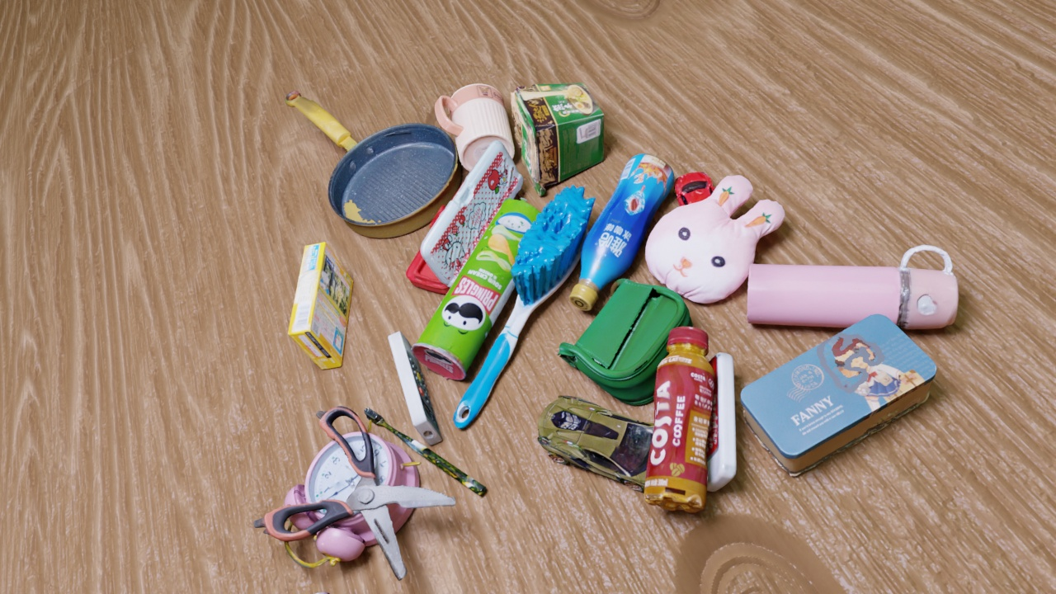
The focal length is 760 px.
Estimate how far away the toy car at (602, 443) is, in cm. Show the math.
Edges: (538, 420), (648, 458)
Real span parallel to the image plane ≈ 12.0 cm
Apparent span = √((648 − 538)² + (458 − 420)²) = 116 px
Depth = focal length × real span / apparent span = 760 × 12.0 / 116 = 78.6 cm
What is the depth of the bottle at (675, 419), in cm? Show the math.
Edges: (692, 326), (672, 510)
Real span parallel to the image plane ≈ 18.0 cm
Apparent span = √((692 − 672)² + (510 − 326)²) = 185 px
Depth = focal length × real span / apparent span = 760 × 18.0 / 185 = 73.9 cm
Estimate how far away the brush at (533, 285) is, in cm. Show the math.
Edges: (594, 199), (453, 415)
Real span parallel to the image plane ≈ 30.2 cm
Apparent span = √((594 − 453)² + (415 − 199)²) = 258 px
Depth = focal length × real span / apparent span = 760 × 30.2 / 258 = 89.0 cm
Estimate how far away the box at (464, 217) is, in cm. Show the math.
Edges: (510, 152), (413, 284)
Real span parallel to the image plane ≈ 21.3 cm
Apparent span = √((510 − 413)² + (284 − 152)²) = 164 px
Depth = focal length × real span / apparent span = 760 × 21.3 / 164 = 98.7 cm
